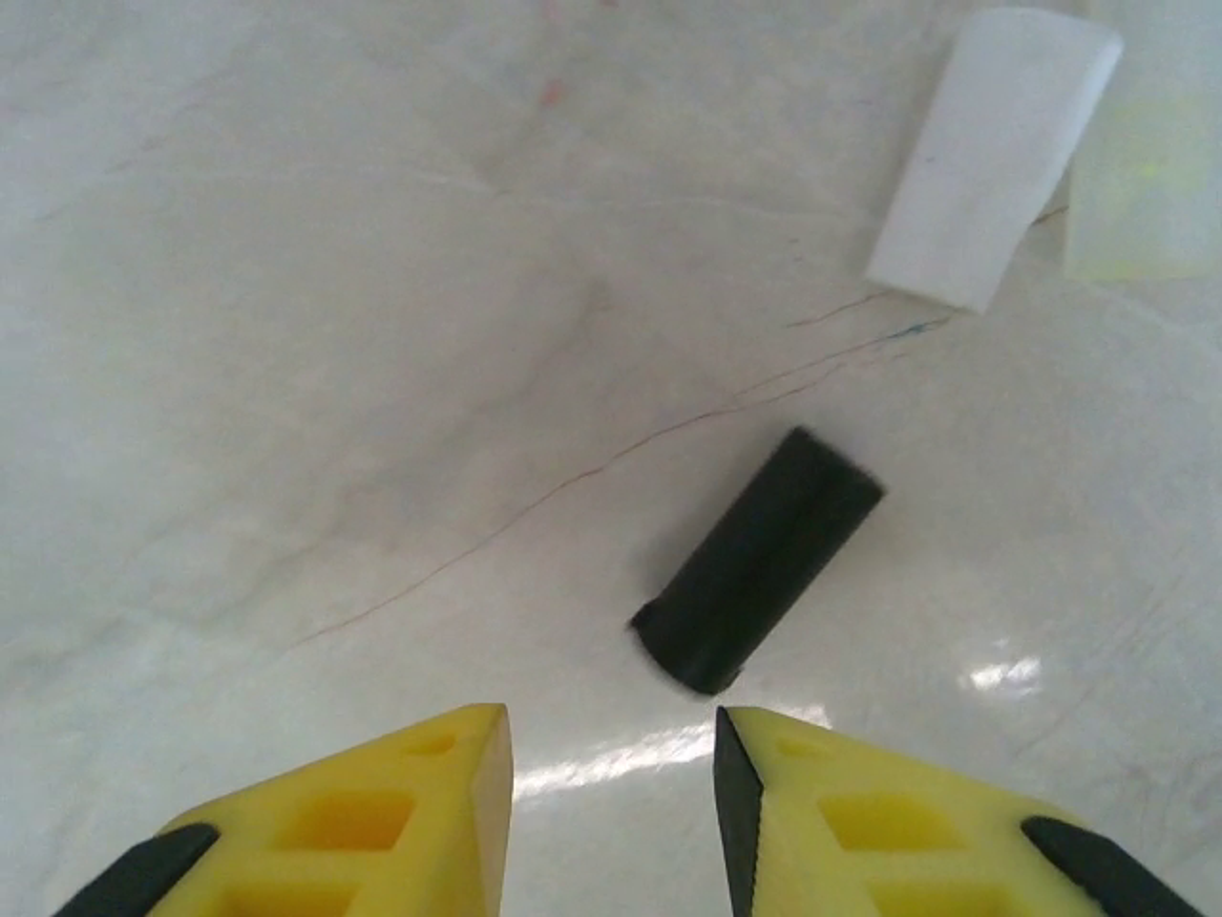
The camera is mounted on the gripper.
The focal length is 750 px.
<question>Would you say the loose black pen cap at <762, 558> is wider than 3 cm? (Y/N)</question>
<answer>N</answer>
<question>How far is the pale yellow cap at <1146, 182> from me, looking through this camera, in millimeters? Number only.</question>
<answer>93</answer>
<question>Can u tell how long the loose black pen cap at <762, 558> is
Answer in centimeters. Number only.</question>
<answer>3.8</answer>
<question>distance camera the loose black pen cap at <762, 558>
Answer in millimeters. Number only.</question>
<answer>100</answer>
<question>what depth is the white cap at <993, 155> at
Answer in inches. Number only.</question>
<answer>3.2</answer>
